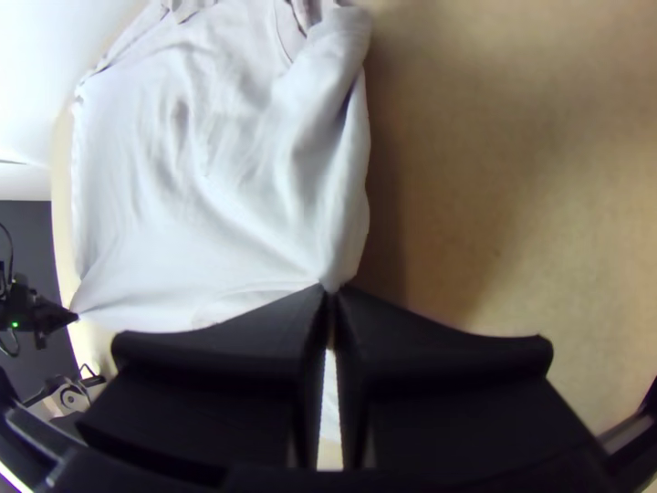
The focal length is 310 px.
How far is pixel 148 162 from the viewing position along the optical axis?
285mm

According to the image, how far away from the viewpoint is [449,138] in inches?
6.25

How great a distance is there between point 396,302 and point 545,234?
9.6 cm

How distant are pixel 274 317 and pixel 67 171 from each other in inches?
27.74

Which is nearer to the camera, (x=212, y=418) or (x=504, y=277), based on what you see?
(x=212, y=418)

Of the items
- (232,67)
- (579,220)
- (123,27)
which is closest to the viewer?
(579,220)

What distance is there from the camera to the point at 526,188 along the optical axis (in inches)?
5.60

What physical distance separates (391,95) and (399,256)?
0.097m

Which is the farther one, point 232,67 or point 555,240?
point 232,67

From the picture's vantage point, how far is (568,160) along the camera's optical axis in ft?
0.418

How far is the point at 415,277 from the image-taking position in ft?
0.582

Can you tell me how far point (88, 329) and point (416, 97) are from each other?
670mm

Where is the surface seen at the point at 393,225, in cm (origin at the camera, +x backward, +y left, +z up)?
(-18.0, -3.8, 1.2)

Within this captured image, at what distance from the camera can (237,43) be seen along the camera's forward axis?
22.3 centimetres

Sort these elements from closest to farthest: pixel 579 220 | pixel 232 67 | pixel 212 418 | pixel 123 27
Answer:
pixel 212 418 → pixel 579 220 → pixel 232 67 → pixel 123 27

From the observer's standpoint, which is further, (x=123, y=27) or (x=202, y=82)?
(x=123, y=27)

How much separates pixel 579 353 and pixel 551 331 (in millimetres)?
27

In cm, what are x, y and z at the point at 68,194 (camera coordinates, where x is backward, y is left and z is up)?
(-48.2, 54.3, 8.7)

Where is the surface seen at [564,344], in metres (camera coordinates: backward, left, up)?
(-0.138, -0.135, -0.062)

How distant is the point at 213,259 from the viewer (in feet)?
0.787

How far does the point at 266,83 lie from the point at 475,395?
0.735 ft

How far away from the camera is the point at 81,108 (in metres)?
0.439

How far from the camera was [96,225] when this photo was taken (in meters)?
0.390
